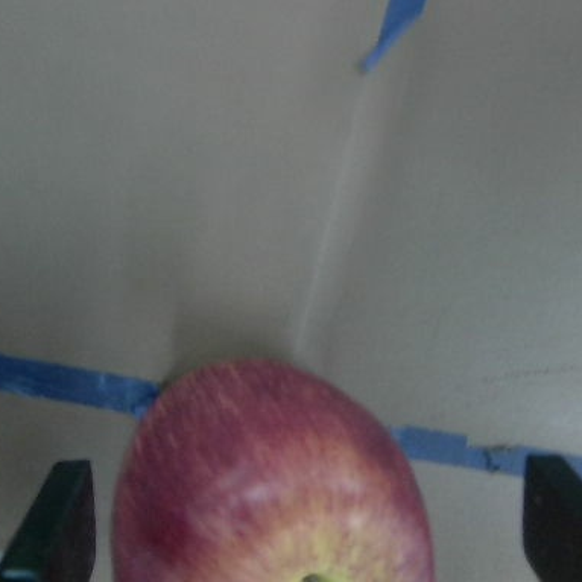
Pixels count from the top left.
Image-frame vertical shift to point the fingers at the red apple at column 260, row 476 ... down
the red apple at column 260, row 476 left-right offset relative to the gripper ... left: 9 mm
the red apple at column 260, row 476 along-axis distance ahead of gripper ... 25 mm
